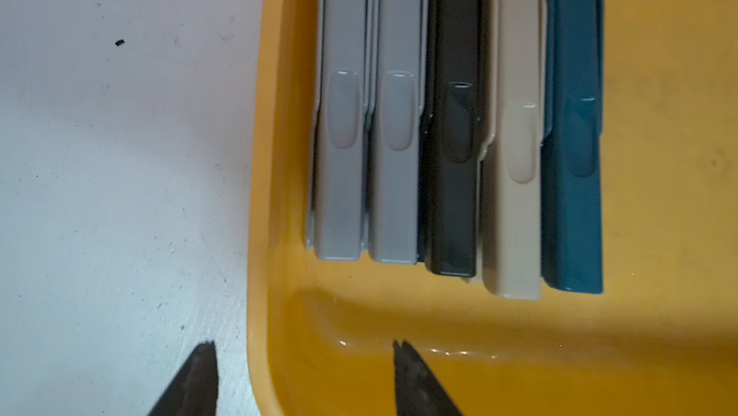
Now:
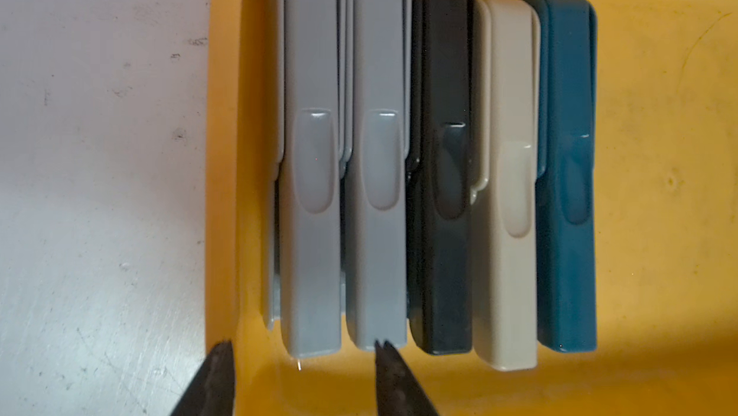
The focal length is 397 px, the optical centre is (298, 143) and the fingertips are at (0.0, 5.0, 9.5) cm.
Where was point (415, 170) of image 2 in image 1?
[429, 123]
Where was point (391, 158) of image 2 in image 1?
[406, 110]
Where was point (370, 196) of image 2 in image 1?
[388, 139]
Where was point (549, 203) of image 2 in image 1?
[555, 158]
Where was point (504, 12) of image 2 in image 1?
out of view
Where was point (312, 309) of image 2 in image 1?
[336, 224]
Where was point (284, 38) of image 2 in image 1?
[326, 15]
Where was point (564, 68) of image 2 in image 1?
[572, 40]
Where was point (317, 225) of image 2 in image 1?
[343, 158]
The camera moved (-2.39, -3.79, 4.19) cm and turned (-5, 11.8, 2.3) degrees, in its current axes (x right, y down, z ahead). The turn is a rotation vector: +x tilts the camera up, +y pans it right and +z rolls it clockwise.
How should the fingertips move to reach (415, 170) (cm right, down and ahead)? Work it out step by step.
In image 1: (429, 123)
Lens distortion: small
Without the rotation = (429, 123) rotated by (5, -11.8, -2.3) degrees = (342, 86)
Shift in y = 86 − 170 = -84 px
Pixels from centre = 86 − 143 = -57 px
Depth = (focal length × move down − pixels from centre × move ahead) ÷ shift = (397 × (-3.79) − (-57) × 4.19) ÷ (-84) = (-1504.63 − (-238.83)) ÷ (-84) = -1265.8 ÷ (-84) = 15.1 cm
Right of the camera = (x − centre x) × depth ÷ focal length = (415 − 298) × 15.1 ÷ 397 = 4.5 cm
Down from the camera = (y − centre y) × depth ÷ focal length = (170 − 143) × 15.1 ÷ 397 = 1.0 cm
Offset = (right, down, depth) − fingertips = (4.5, 1.0, 15.1) − (0.0, 5.0, 9.5) = (4.5, -4.0, 5.6) cm
Between the fingers? no
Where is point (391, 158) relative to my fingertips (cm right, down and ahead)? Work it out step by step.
In image 1: (406, 110)
Lens distortion: small
Without the rotation = (406, 110) rotated by (5, -11.8, -2.3) degrees = (320, 74)
Shift in y = 74 − 158 = -84 px
Pixels from centre = 74 − 143 = -69 px
Depth = (focal length × move down − pixels from centre × move ahead) ÷ shift = (397 × (-3.79) − (-69) × 4.19) ÷ (-84) = (-1504.63 − (-289.11)) ÷ (-84) = -1215.52 ÷ (-84) = 14.5 cm
Right of the camera = (x − centre x) × depth ÷ focal length = (391 − 298) × 14.5 ÷ 397 = 3.4 cm
Down from the camera = (y − centre y) × depth ÷ focal length = (158 − 143) × 14.5 ÷ 397 = 0.5 cm
Offset = (right, down, depth) − fingertips = (3.4, 0.5, 14.5) − (0.0, 5.0, 9.5) = (3.4, -4.5, 5.0) cm
Between the fingers? no
